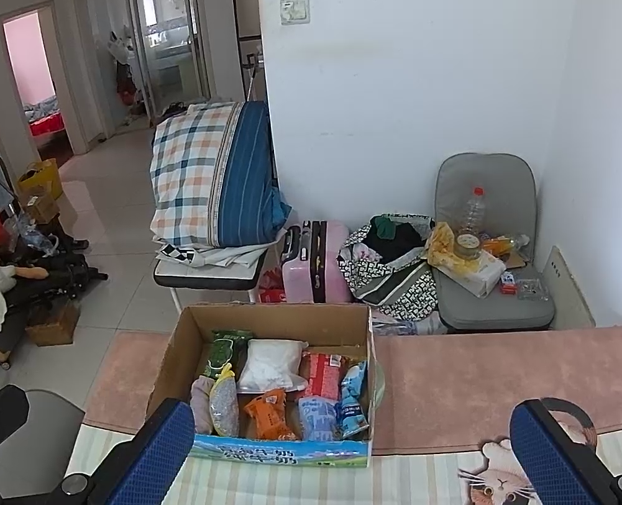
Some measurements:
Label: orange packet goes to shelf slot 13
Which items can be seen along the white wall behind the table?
A pink suitcase, a patterned bag, chairs, a plastic bottle

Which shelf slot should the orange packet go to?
The orange packet should go to shelf slot 13.

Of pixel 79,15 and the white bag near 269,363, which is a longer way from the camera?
pixel 79,15

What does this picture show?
A cardboard box of colourful packets sits on a table in a home, with chairs, a pink suitcase and piles of belongings behind it.

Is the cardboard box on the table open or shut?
The cardboard box is open.

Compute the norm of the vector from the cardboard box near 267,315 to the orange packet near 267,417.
approx. 18.5cm

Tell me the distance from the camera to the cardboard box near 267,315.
approx. 67.2cm

